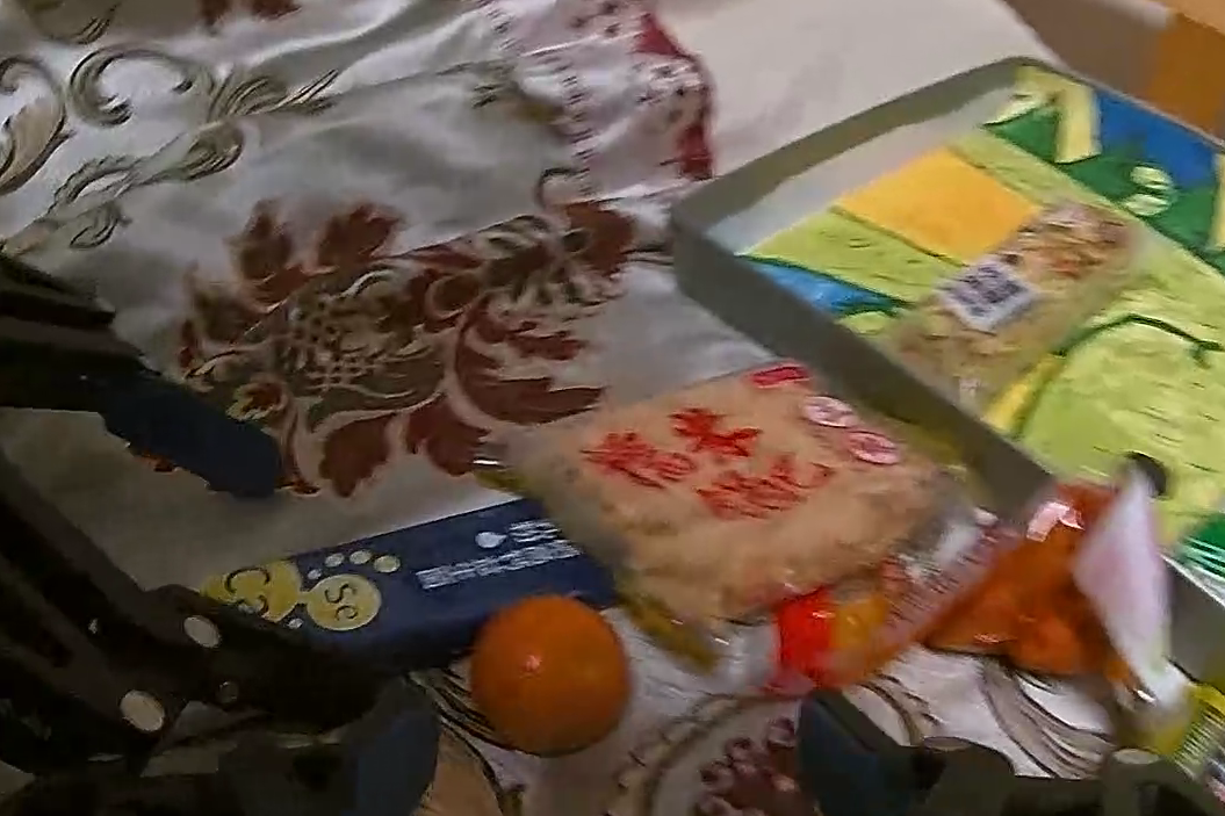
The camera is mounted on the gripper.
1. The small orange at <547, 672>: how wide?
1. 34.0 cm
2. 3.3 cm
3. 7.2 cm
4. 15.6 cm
2. 3.3 cm
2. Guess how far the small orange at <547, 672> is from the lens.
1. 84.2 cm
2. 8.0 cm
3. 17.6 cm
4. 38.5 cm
3. 17.6 cm
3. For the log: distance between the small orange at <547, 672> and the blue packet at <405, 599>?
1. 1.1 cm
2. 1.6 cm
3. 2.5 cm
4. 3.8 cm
4. 3.8 cm
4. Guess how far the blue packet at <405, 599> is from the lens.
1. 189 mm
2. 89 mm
1. 189 mm
